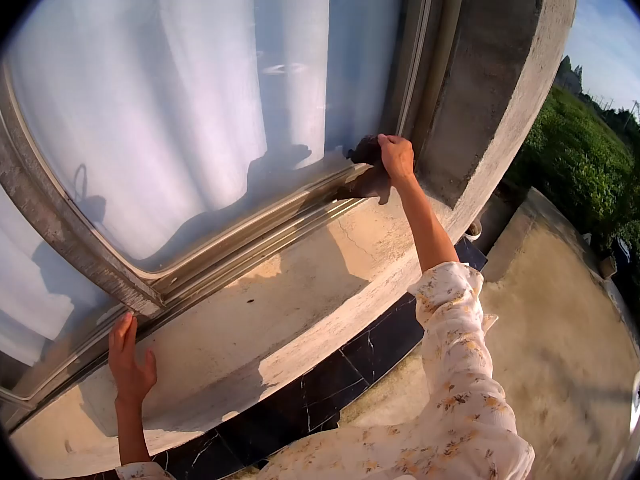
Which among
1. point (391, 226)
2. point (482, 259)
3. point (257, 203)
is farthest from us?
point (482, 259)

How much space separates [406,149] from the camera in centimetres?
39.1

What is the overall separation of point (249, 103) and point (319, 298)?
425 mm

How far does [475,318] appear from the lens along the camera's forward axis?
27.9 cm

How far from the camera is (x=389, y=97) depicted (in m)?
0.554

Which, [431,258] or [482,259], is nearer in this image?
[431,258]

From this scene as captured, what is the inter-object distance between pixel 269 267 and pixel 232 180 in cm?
21.0

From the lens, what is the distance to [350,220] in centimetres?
53.0

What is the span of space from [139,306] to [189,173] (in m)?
0.265

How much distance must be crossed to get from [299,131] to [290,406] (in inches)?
46.24

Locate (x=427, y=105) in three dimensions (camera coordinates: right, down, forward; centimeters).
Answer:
(24.2, -30.9, 46.6)

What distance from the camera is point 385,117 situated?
0.626 metres

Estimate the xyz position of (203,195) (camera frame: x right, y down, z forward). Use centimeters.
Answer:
(-24.8, -9.4, 48.0)

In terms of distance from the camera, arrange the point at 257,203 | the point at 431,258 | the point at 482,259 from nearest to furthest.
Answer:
1. the point at 431,258
2. the point at 257,203
3. the point at 482,259

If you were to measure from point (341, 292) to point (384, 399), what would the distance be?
112.0cm

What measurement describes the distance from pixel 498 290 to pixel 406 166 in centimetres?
170.8

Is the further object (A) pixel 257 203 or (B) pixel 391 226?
(A) pixel 257 203

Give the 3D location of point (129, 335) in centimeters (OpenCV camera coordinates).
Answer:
(-31.3, 15.2, 29.1)

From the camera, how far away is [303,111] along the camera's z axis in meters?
0.492

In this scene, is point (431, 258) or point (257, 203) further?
point (257, 203)

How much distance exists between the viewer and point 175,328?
39.2 centimetres

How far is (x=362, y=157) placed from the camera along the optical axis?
1.455 feet

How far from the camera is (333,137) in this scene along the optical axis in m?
0.645
